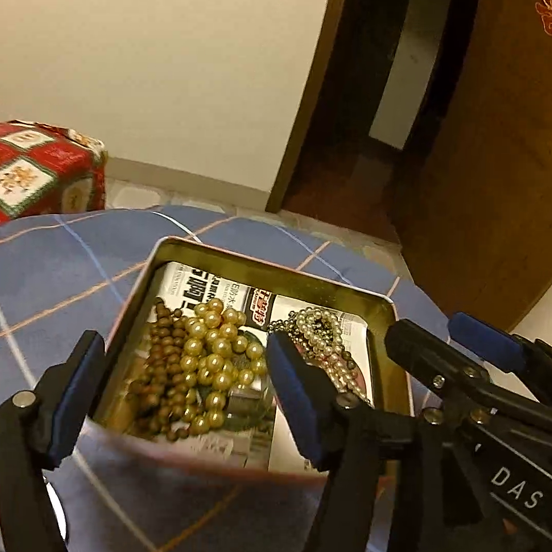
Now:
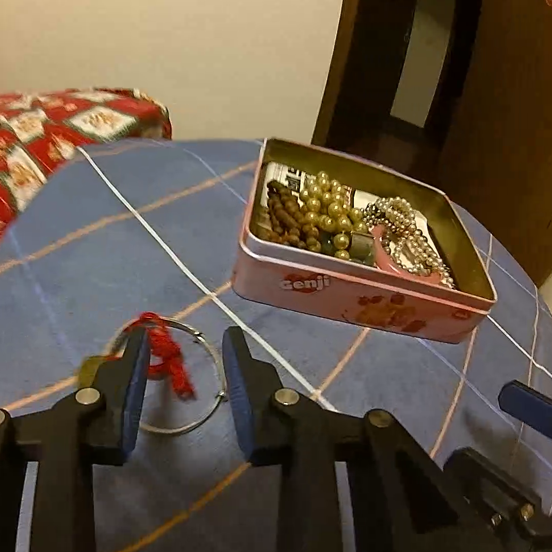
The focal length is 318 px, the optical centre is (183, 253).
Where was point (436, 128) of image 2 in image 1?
[417, 147]
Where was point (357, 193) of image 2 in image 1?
[278, 298]
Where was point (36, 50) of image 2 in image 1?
[4, 61]
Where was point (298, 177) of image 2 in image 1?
[204, 279]
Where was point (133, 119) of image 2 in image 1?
[51, 177]
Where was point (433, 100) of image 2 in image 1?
[414, 122]
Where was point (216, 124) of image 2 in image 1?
[181, 146]
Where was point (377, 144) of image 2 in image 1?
[353, 166]
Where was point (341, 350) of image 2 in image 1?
[197, 512]
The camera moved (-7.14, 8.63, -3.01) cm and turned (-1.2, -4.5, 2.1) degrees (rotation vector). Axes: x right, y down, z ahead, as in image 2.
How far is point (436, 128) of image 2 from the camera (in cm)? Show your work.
In image 1: (417, 147)
Lens distortion: too large to triangulate
Estimated depth ≈ 223.3 cm
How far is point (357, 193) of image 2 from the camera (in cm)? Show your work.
In image 1: (278, 298)
Lens distortion: too large to triangulate
Estimated depth ≈ 27.3 cm
